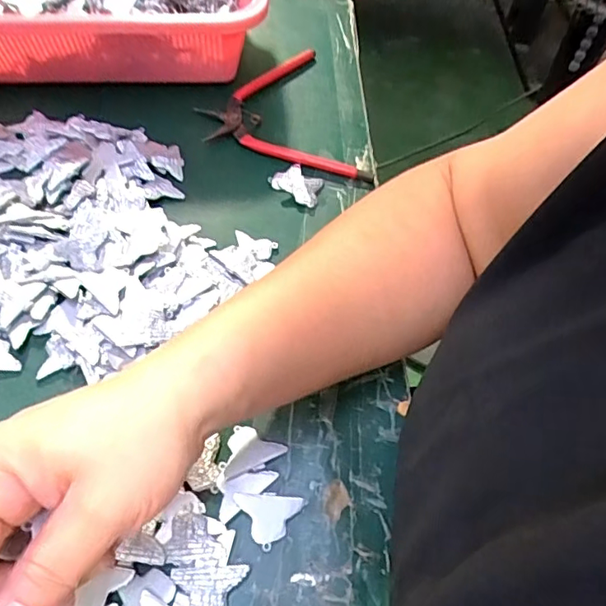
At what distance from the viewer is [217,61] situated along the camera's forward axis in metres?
0.426

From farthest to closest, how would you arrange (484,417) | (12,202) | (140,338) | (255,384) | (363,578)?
(12,202) > (140,338) > (363,578) > (255,384) > (484,417)

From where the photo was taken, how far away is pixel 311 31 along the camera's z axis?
495 millimetres

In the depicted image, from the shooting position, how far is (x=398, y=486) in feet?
0.684

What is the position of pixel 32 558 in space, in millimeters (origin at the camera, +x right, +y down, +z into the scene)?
(-93, 88, 187)

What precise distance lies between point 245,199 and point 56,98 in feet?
0.573

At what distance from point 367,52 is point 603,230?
1.378 m

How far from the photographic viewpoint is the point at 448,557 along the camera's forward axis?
16.9cm

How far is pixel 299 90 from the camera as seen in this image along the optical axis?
46.3 centimetres

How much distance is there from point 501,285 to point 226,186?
246 mm

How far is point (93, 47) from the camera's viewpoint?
1.319 ft

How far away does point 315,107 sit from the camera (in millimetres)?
455

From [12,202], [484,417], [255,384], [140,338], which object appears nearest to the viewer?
[484,417]

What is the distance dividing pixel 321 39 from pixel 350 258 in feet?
1.010

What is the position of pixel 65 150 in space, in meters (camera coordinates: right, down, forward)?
(-0.170, -0.109, 0.389)

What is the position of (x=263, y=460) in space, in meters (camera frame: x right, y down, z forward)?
(-0.021, 0.085, 0.292)

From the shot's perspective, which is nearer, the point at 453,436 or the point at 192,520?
the point at 453,436

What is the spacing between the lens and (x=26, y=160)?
39.2 centimetres

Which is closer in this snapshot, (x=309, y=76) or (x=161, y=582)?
(x=161, y=582)

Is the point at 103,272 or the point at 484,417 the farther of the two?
the point at 103,272

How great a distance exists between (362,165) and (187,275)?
170 mm

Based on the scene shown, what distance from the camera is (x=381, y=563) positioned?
0.270 meters

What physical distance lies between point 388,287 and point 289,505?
0.403ft
